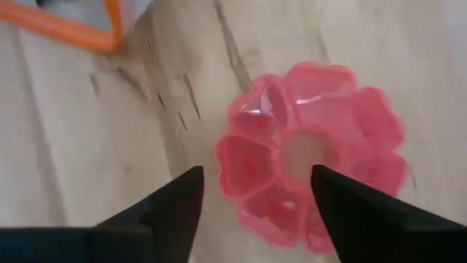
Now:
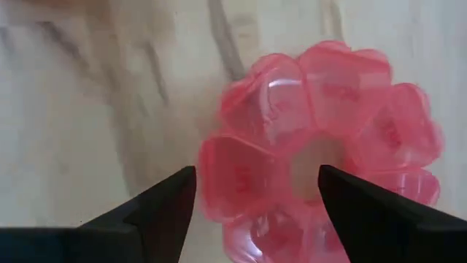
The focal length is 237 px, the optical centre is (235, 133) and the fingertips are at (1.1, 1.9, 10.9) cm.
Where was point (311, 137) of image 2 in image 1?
[298, 132]
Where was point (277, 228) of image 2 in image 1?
[278, 203]
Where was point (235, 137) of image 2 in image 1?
[241, 135]
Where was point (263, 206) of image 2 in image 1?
[266, 186]
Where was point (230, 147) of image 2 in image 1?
[238, 143]
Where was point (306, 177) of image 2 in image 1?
[298, 162]
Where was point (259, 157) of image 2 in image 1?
[260, 148]
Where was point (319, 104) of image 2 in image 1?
[302, 108]
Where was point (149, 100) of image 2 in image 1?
[186, 114]
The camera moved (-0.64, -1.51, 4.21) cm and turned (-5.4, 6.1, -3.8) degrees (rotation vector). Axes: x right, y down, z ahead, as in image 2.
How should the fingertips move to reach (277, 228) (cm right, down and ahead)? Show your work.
In image 1: (278, 203)
Lens distortion: small
Corrected for the turn = (278, 203) rotated by (5.4, -6.1, 3.8) degrees = (248, 180)
Shift in y = 180 - 228 = -48 px
Pixels from centre = 180 - 133 = 47 px
Depth = (focal length * move down - pixels from centre * move ahead) / shift = (237 * (-1.51) - 47 * 4.21) / (-48) = (-357.87 - 197.87) / (-48) = -555.74 / (-48) = 11.6 cm
Right of the camera = (x - centre x) * depth / focal length = (277 - 235) * 11.6 / 237 = 2.1 cm
Down from the camera = (y - centre y) * depth / focal length = (228 - 133) * 11.6 / 237 = 4.6 cm
From the fingertips = (right, down, depth) - fingertips = (2.1, 4.6, 11.6) - (1.1, 1.9, 10.9) = (1.0, 2.7, 0.7) cm
Is that point where the fingertips would close? no
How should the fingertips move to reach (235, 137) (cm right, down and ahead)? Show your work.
In image 1: (241, 135)
Lens distortion: small
Corrected for the turn = (241, 135) rotated by (5.4, -6.1, 3.8) degrees = (216, 112)
Shift in y = 112 - 137 = -25 px
Pixels from centre = 112 - 133 = -21 px
Depth = (focal length * move down - pixels from centre * move ahead) / shift = (237 * (-1.51) - (-21) * 4.21) / (-25) = (-357.87 - (-88.41)) / (-25) = -269.46 / (-25) = 10.8 cm
Right of the camera = (x - centre x) * depth / focal length = (235 - 235) * 10.8 / 237 = 0.0 cm
Down from the camera = (y - centre y) * depth / focal length = (137 - 133) * 10.8 / 237 = 0.2 cm
From the fingertips = (right, down, depth) - fingertips = (0.0, 0.2, 10.8) - (1.1, 1.9, 10.9) = (-1.1, -1.7, -0.1) cm
Is that point where the fingertips would close? maybe
